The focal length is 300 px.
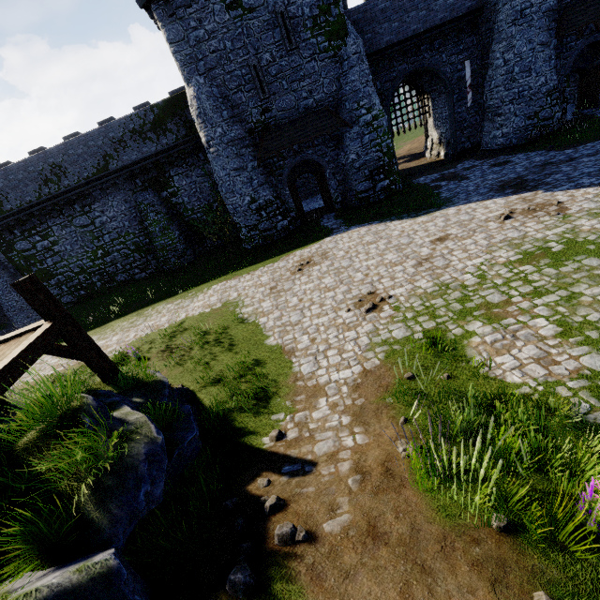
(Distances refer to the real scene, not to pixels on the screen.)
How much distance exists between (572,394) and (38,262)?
3168cm

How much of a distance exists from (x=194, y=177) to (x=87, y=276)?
1217 centimetres

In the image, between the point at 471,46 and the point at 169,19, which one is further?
the point at 471,46

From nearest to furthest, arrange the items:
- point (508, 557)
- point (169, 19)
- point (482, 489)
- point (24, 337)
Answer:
point (508, 557) < point (482, 489) < point (24, 337) < point (169, 19)

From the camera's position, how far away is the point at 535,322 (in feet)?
23.5

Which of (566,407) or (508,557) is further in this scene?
(566,407)

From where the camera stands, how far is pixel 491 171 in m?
17.9

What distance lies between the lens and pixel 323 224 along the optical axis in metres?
20.3

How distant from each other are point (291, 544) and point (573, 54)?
3010 cm

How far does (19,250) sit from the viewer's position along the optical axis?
75.6 ft

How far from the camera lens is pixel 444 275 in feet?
32.9

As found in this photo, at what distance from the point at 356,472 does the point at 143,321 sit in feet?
48.1

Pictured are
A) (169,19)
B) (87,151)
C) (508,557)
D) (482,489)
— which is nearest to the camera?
(508,557)

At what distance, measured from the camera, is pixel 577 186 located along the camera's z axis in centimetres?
1198

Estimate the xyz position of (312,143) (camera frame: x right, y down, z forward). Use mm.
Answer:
(784, -9666, 18578)

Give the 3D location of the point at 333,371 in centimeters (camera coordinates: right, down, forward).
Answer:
(90, 193, 808)

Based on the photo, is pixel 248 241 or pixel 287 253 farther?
pixel 248 241

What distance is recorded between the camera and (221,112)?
1784 centimetres

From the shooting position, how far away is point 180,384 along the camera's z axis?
388 inches

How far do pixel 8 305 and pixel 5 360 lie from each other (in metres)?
24.8

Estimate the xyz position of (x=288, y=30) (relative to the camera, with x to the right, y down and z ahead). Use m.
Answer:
(-0.65, -15.06, 16.77)

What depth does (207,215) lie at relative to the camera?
23578mm

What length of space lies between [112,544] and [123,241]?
24.6 meters
